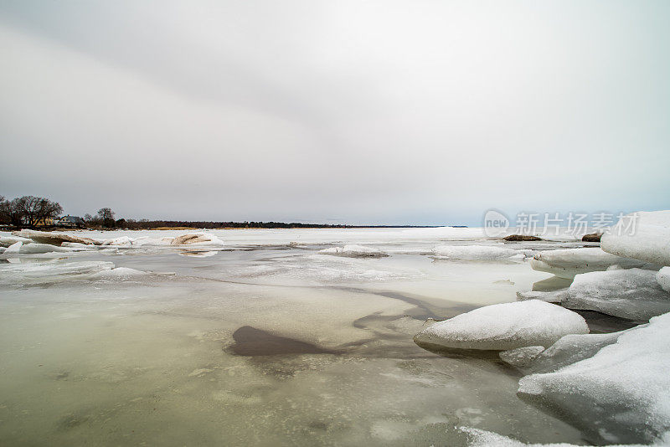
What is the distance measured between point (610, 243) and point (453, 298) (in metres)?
2.15

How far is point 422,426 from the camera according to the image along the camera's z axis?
120 cm

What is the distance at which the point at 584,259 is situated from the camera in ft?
15.7

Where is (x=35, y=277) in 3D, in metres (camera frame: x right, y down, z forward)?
(-4.82, 0.87, 4.88)

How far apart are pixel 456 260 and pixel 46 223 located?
61.9 metres

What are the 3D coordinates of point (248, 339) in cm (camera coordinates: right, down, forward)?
(-63, 84, 220)

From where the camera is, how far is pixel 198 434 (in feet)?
3.77

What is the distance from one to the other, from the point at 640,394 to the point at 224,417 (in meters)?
1.71

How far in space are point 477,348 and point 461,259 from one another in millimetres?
6760

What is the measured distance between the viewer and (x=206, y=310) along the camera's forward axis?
2998 millimetres

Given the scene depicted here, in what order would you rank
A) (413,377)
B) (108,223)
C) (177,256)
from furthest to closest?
(108,223), (177,256), (413,377)

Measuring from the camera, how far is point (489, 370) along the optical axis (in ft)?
5.63

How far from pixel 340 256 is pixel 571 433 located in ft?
26.4

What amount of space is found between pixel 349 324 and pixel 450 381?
3.56 ft

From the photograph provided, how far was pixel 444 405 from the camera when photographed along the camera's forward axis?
1355 millimetres

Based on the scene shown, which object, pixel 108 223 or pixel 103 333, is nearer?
pixel 103 333

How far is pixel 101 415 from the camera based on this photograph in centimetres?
126

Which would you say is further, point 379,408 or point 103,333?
point 103,333

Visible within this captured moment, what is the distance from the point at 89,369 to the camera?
1687 mm

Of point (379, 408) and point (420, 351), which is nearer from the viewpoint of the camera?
point (379, 408)

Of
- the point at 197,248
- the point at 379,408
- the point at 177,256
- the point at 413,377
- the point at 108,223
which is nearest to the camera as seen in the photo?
the point at 379,408

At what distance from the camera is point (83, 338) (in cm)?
215

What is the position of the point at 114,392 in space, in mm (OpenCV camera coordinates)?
(-1058, 809, 1451)
